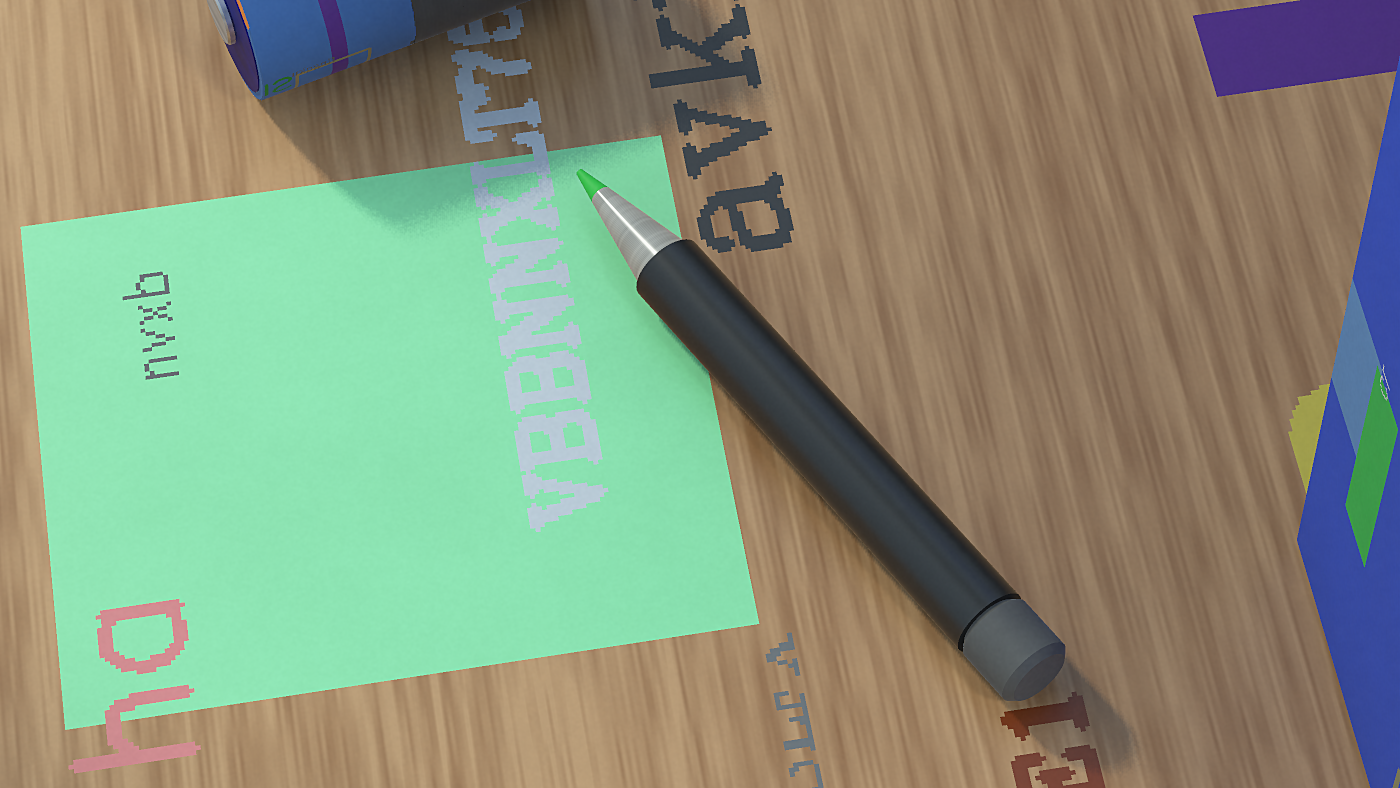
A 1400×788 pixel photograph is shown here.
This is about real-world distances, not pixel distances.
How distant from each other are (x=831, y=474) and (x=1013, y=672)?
0.118ft

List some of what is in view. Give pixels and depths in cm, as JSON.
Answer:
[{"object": "pen", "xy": [835, 453], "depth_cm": 49.7}]

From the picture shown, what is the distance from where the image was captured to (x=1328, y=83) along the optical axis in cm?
54.0

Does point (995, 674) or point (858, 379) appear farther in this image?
point (858, 379)

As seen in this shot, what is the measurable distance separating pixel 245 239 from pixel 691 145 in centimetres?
6.1

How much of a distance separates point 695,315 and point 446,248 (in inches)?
1.52

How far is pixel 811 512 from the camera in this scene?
50.4cm

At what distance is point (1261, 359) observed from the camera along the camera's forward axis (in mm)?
516

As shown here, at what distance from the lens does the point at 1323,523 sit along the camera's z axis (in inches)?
19.05

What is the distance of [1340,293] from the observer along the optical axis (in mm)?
521

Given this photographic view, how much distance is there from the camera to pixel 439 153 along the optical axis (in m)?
0.536

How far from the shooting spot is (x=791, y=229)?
52.8 centimetres

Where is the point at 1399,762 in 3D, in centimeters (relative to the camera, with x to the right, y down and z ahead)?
(8.2, 4.3, 46.4)

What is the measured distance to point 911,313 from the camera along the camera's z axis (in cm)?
52.1

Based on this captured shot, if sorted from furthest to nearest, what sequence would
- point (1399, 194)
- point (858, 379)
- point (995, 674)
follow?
point (858, 379)
point (995, 674)
point (1399, 194)

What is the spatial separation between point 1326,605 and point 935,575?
0.048 metres

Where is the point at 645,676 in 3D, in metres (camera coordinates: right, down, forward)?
(-0.007, 0.035, 0.491)
